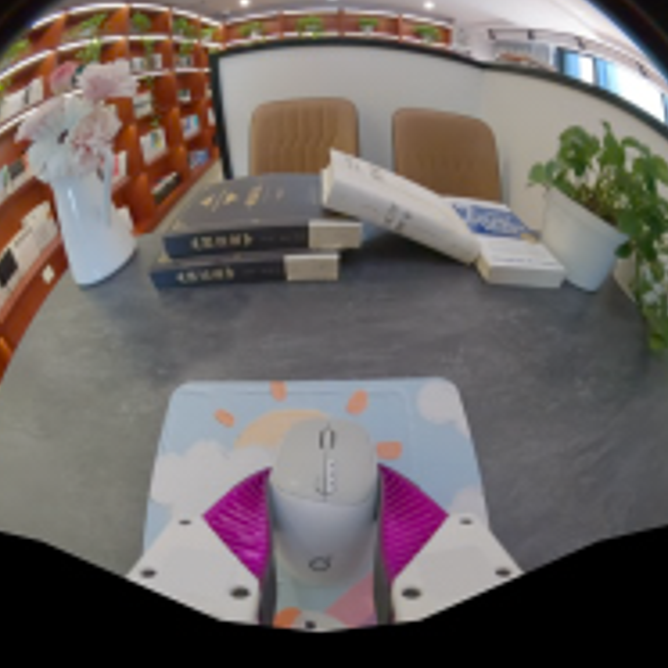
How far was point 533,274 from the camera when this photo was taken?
0.355m

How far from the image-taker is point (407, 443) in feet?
0.742

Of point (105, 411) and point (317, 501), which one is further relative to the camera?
point (105, 411)

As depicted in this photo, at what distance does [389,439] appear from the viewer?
229mm

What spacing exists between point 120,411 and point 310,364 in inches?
7.47

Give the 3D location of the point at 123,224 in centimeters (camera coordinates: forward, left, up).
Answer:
(40.1, 33.6, 18.2)

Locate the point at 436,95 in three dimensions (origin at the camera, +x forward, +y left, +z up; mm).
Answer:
(963, -439, 1002)

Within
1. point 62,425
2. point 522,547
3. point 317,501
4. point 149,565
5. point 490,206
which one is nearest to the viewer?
point 149,565

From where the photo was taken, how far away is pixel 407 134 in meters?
0.800

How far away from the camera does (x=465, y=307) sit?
33.4 cm

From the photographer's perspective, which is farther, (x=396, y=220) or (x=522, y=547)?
(x=396, y=220)

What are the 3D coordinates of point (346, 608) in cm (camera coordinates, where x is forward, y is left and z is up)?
(14.2, -1.1, -17.5)

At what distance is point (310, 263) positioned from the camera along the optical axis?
348 millimetres

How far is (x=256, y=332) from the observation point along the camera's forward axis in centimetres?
30.6

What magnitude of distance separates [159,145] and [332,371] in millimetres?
2904

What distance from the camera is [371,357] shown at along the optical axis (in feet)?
0.936

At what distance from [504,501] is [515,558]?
5.1 cm

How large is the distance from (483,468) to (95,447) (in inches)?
13.25

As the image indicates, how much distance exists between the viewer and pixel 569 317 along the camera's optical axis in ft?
1.081

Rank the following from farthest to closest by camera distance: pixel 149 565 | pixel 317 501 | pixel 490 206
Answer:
1. pixel 490 206
2. pixel 317 501
3. pixel 149 565

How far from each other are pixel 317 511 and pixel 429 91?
143.2 cm

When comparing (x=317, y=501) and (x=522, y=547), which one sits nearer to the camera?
(x=317, y=501)

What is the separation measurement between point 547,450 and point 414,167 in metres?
0.899
